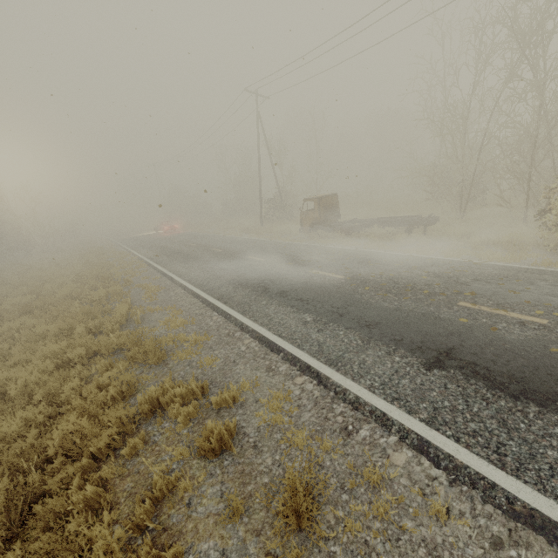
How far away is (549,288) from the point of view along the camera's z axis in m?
6.44

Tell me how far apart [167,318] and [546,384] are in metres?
8.77

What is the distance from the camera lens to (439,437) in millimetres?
3432

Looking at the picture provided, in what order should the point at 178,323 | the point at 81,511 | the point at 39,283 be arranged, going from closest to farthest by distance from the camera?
the point at 81,511 < the point at 178,323 < the point at 39,283

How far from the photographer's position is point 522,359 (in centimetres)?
434

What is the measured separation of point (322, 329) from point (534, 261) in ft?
25.3

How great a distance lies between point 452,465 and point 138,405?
4.63 metres

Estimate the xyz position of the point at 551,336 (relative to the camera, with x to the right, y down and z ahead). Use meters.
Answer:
(4.62, 0.98, 4.73)

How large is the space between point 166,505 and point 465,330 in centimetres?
549

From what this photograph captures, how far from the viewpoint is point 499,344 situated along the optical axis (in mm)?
4750

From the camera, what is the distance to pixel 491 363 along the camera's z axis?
14.4ft

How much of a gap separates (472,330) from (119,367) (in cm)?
742

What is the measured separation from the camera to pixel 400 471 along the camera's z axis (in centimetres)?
326

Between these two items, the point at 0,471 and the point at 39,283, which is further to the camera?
the point at 39,283

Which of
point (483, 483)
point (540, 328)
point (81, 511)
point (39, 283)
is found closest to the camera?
point (483, 483)

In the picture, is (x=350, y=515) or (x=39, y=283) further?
(x=39, y=283)

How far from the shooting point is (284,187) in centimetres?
3075

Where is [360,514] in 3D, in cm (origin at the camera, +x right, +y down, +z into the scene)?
(85, 246, 291)

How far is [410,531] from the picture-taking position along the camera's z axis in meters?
2.72

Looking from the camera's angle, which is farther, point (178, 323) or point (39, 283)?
point (39, 283)

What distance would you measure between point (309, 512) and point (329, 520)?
0.22 metres

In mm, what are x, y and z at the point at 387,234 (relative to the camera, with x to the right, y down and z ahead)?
(5666, -2298, 14562)

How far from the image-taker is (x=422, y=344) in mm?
5121
